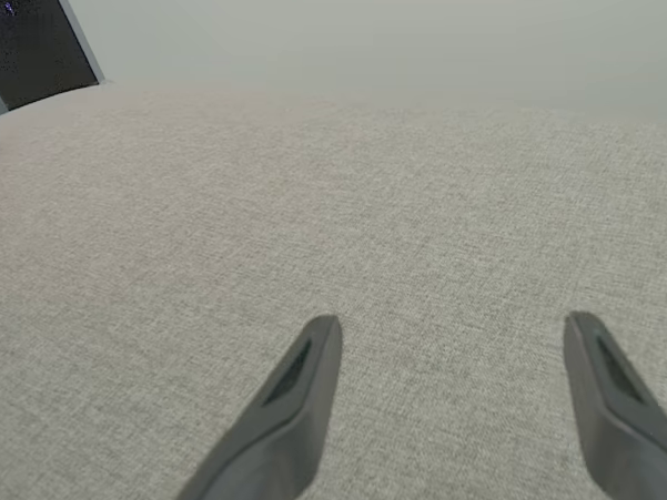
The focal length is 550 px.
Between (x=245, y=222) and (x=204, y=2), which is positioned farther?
(x=204, y=2)

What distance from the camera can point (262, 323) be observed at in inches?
7.88

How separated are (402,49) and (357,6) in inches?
2.78

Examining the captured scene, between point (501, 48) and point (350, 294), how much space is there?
466 mm

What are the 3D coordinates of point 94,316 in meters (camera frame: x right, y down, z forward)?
(-0.089, 0.025, 0.228)

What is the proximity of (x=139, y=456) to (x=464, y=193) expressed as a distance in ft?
0.519

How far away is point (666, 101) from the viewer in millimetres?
498

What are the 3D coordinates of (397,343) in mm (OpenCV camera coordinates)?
(21, 30, 176)

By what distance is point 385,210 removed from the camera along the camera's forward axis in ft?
0.801

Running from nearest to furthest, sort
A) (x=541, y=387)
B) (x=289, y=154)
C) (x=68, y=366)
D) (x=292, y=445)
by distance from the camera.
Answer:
(x=292, y=445), (x=541, y=387), (x=68, y=366), (x=289, y=154)

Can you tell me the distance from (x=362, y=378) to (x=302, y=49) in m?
0.629

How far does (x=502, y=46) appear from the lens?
1.850ft

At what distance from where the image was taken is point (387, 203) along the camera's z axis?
0.249 meters

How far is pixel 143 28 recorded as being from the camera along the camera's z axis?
872mm

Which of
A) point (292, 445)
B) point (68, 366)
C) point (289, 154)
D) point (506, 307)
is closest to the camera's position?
point (292, 445)

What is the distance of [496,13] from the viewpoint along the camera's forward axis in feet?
1.794

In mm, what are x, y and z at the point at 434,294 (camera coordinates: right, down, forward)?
(35, 16, 191)

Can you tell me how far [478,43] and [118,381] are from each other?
0.519 m

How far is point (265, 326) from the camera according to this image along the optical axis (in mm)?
199

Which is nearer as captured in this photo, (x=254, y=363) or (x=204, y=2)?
(x=254, y=363)

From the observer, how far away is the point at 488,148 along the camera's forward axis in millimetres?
279

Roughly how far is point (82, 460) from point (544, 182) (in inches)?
7.90

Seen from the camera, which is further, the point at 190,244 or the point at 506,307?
the point at 190,244
